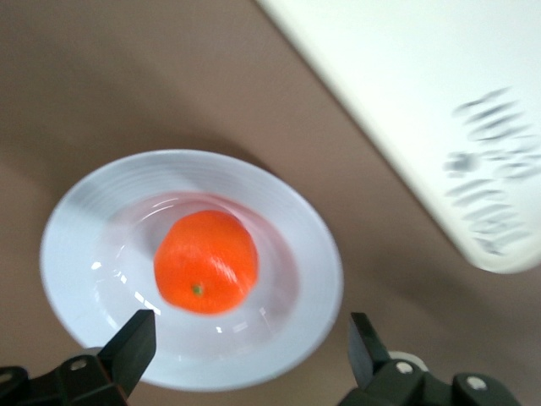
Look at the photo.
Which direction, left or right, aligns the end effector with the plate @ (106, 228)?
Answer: left
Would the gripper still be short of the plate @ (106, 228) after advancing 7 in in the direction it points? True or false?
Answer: False
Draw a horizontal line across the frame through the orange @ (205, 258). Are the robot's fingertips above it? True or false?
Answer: False
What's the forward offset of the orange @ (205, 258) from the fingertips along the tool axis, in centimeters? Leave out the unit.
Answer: 5
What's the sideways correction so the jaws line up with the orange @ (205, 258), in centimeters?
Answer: 3 left
